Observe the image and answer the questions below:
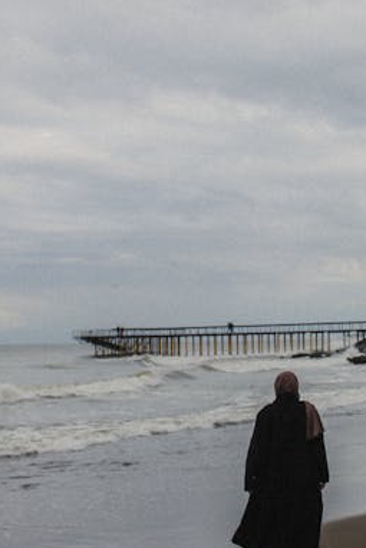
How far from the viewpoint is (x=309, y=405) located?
22.2 feet

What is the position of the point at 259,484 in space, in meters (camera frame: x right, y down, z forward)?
(0.56, 1.54, 6.57)

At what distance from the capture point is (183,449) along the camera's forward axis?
1476 cm

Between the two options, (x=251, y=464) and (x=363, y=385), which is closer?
(x=251, y=464)

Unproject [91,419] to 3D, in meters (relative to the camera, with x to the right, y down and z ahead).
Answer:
(-2.15, 3.45, 21.45)

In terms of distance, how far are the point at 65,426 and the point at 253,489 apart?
1302 cm

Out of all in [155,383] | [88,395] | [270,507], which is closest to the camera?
[270,507]

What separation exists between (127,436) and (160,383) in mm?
24546

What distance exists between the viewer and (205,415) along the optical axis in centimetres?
2077

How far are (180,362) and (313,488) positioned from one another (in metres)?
71.8

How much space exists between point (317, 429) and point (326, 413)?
1457cm

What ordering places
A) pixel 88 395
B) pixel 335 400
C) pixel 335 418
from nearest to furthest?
pixel 335 418
pixel 335 400
pixel 88 395

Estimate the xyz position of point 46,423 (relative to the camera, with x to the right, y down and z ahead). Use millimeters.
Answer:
(-3038, 3369, 20424)

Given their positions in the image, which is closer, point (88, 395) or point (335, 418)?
point (335, 418)

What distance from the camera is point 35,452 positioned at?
49.1 ft

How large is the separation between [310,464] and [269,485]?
34cm

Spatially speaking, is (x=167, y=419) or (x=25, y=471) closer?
(x=25, y=471)

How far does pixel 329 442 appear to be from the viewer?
15.1 metres

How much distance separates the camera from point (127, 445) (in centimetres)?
1572

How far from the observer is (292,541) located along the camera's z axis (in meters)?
6.38

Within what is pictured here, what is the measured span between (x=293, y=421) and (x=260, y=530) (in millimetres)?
814

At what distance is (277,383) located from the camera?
660 centimetres

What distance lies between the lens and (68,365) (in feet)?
246
